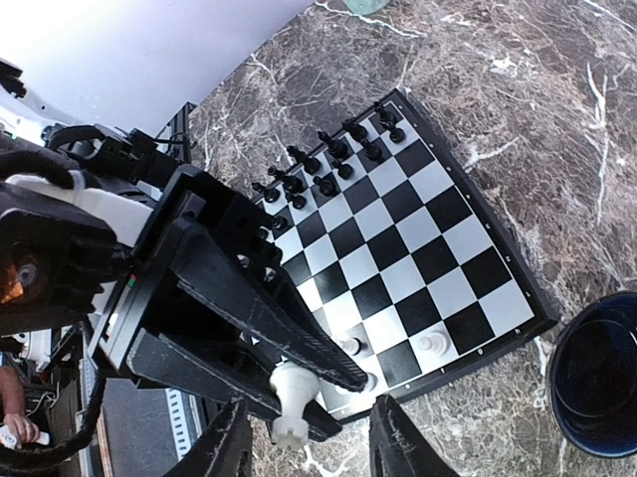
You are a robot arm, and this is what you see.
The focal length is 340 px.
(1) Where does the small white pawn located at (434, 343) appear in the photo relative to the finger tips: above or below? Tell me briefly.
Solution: The small white pawn located at (434, 343) appears above the finger tips in the photo.
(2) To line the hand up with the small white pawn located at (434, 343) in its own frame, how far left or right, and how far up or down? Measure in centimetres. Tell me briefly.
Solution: Go 9.4cm right and 8.7cm down.
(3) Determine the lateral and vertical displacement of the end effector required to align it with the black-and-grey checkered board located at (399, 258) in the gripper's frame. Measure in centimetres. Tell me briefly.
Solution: You'd move 7.6cm right and 5.0cm down.
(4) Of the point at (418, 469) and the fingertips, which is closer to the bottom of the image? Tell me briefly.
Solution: The point at (418, 469) is closer to the bottom edge than the fingertips.
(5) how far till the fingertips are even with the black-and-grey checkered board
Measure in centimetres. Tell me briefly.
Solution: Roughly 18.8cm ahead of the tips.
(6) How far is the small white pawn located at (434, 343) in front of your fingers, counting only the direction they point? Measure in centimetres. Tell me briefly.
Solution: About 12.1cm.
